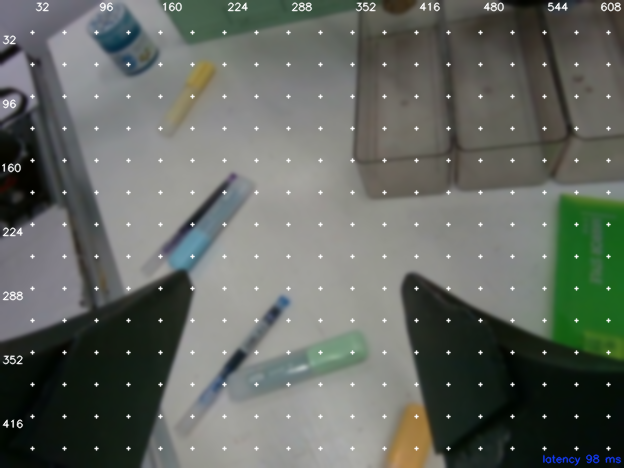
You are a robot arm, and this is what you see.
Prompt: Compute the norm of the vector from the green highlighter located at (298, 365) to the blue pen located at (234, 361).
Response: Approx. 6.2 cm.

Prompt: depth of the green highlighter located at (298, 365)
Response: Approx. 30.2 cm.

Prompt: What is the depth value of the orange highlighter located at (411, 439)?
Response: Approx. 25.6 cm.

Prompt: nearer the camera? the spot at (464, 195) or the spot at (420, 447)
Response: The spot at (420, 447).

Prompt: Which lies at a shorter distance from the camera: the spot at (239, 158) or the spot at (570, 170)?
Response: The spot at (570, 170).

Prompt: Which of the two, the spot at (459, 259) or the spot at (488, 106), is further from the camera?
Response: The spot at (488, 106).

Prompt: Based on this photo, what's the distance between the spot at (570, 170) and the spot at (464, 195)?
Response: Approx. 8.1 cm.

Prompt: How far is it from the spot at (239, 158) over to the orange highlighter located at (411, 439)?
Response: Approx. 32.3 cm.

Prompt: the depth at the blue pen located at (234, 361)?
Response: Approx. 32.7 cm.

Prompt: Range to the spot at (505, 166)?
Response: Approx. 30.2 cm.

